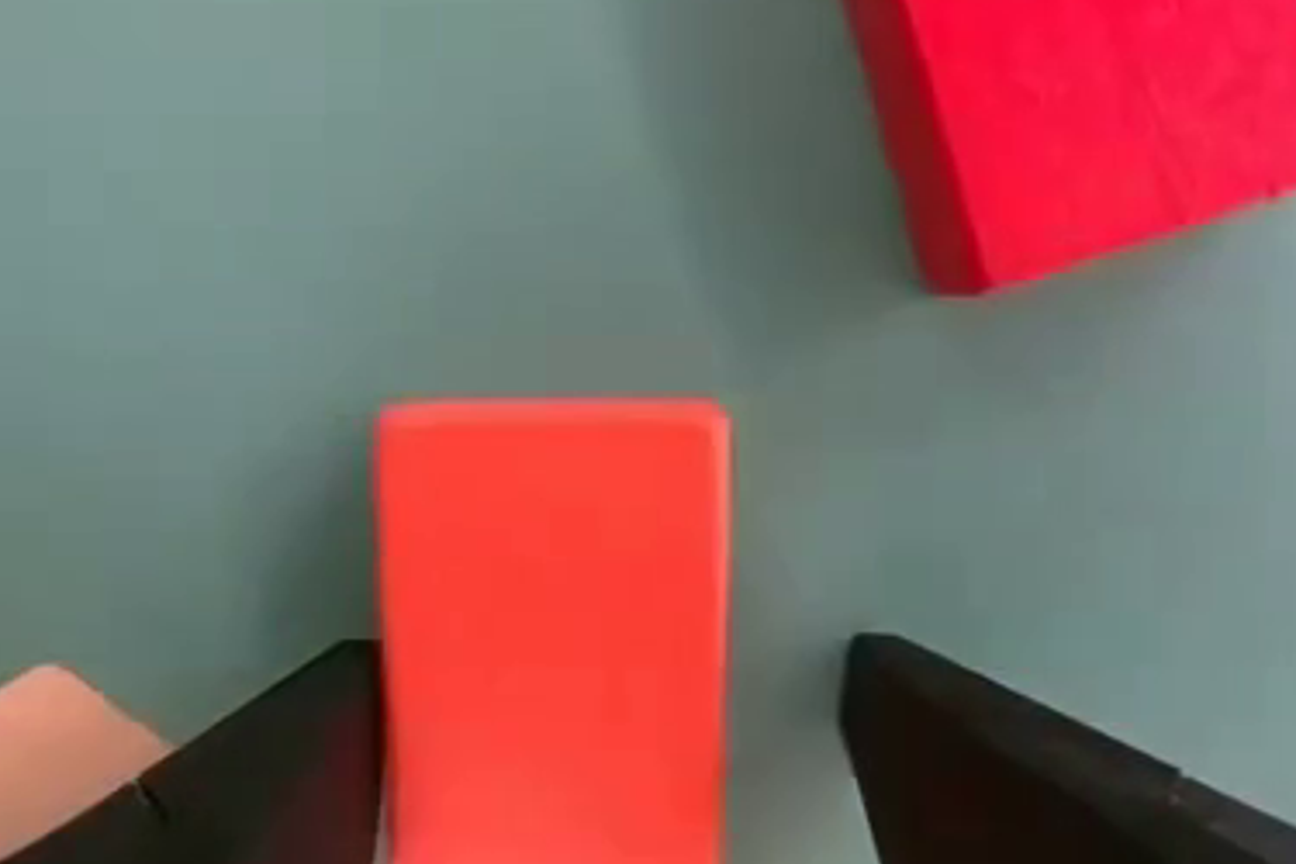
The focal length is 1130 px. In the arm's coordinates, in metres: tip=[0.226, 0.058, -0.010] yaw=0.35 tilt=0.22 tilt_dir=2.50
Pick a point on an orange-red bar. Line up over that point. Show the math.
Orange-red bar: pixel (554, 724)
Going straight down, the gripper lands at: (651, 697)
Offset right in the image: about -0.009 m
Offset up in the image: about 0.002 m
Image right, in the arm's axes = (cos(yaw), sin(yaw)) = (cos(0.35), sin(0.35)) = (0.939, 0.343)
Image up, in the arm's axes = (-sin(yaw), cos(yaw)) = (-0.343, 0.939)
Move = offset right * image right + offset up * image up = -0.009 * (0.939, 0.343) + 0.002 * (-0.343, 0.939) = (-0.009, -0.001) m
Goal = tip + move = (0.226, 0.058) + (-0.009, -0.001) = (0.217, 0.057) m
Length of the move = sqrt((-0.009)^2 + (-0.001)^2) = 0.009 m
Lined up already (within 0.02 m)? 0.009 < 0.02, so yes
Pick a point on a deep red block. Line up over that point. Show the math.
Deep red block: pixel (1083, 67)
Going straight down, the gripper lands at: (651, 697)
Offset right in the image: about 0.032 m
Offset up in the image: about 0.056 m
Image right, in the arm's axes = (cos(yaw), sin(yaw)) = (cos(0.35), sin(0.35)) = (0.939, 0.343)
Image up, in the arm's axes = (-sin(yaw), cos(yaw)) = (-0.343, 0.939)
Move = offset right * image right + offset up * image up = 0.032 * (0.939, 0.343) + 0.056 * (-0.343, 0.939) = (0.011, 0.064) m
Goal = tip + move = (0.226, 0.058) + (0.011, 0.064) = (0.237, 0.122) m
Length of the move = sqrt(0.011^2 + 0.064^2) = 0.065 m
Lined up already (within 0.02 m)? 0.065 >= 0.02, so no
